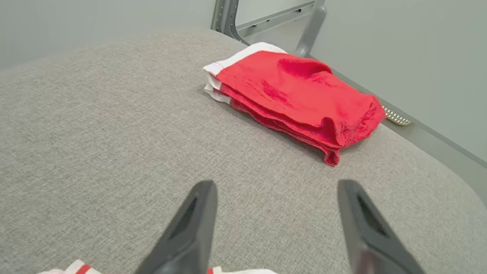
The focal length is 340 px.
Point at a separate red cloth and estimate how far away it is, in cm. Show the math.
Position in the image: (280, 86)
Opposite edges: (231, 58), (366, 137)
Apparent size = √((366 − 231)² + (137 − 58)²) = 156 px
True size ≈ 16.2 cm
Depth = focal length × true size / apparent size = 340 × 16.2 / 156 = 35.3 cm
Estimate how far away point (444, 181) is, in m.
0.407
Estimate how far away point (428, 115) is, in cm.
107.2
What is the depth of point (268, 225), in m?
0.253
